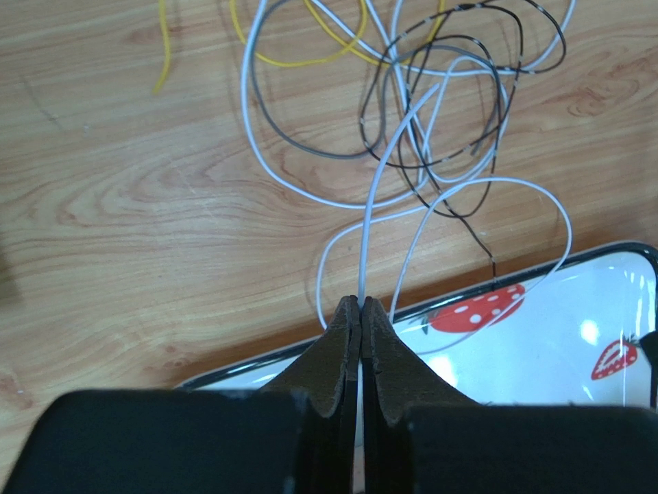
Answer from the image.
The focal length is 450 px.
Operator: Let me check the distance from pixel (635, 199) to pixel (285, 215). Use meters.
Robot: roughly 0.227 m
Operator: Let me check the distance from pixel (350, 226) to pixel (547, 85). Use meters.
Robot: roughly 0.137 m
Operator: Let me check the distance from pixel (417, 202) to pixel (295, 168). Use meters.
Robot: roughly 0.073 m
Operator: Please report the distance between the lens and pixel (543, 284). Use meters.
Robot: Somewhere near 0.285 m.
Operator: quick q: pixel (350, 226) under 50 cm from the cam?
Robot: yep
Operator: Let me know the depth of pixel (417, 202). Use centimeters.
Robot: 25.8 cm from the camera.
